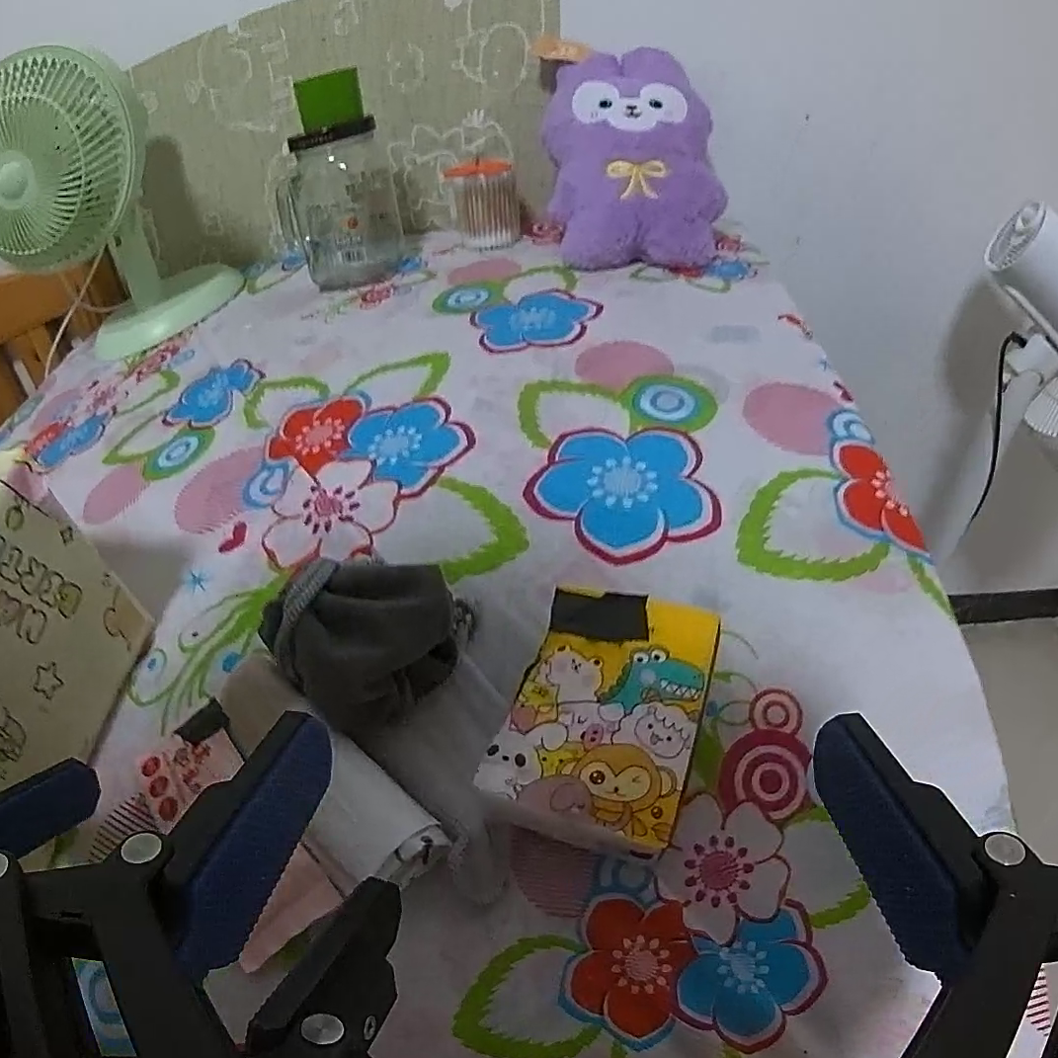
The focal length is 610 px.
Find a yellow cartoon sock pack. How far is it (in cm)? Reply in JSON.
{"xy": [607, 732], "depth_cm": 15.0}
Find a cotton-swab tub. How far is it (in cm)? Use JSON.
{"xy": [483, 203], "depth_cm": 45.2}
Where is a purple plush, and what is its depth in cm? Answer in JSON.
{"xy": [636, 159], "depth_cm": 38.3}
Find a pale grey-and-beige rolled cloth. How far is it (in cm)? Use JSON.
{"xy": [389, 811], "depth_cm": 14.7}
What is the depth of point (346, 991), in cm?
7.8
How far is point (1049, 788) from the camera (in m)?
0.769
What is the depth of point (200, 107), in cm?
41.6
